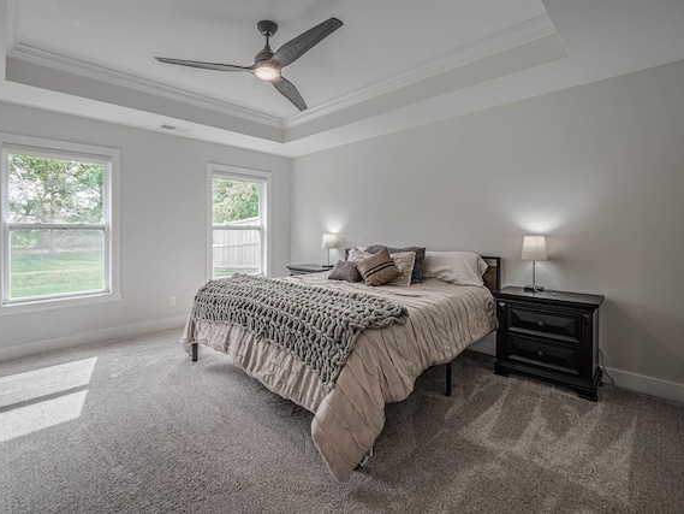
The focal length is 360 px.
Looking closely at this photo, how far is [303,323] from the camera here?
2217mm

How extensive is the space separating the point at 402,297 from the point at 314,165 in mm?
3220

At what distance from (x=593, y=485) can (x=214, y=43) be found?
3799 mm

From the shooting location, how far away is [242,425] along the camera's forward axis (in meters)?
2.31

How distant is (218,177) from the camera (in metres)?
5.00

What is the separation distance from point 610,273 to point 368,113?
2684 millimetres

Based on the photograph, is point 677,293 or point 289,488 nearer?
point 289,488

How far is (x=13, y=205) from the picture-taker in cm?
344

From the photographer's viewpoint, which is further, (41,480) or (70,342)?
(70,342)

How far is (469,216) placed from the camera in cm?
389

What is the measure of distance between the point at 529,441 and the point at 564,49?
2653 mm

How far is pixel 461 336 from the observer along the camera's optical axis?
2.80 meters

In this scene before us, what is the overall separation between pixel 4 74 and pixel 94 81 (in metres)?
0.67

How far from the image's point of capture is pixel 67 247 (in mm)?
3801

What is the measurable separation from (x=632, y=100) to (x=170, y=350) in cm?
466

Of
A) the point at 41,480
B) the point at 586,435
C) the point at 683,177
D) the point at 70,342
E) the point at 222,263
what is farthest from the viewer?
the point at 222,263

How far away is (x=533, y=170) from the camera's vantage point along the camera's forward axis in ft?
11.3

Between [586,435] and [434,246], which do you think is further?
[434,246]

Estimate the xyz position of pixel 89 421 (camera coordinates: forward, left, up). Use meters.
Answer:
(2.30, 1.65, -1.08)

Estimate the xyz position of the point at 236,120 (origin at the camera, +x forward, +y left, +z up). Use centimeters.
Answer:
(438, 130, 166)

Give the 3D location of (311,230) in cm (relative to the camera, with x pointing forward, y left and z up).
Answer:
(559, 47, 41)

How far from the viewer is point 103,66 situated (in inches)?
127

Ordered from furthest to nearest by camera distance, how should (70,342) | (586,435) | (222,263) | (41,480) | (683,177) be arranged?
(222,263), (70,342), (683,177), (586,435), (41,480)
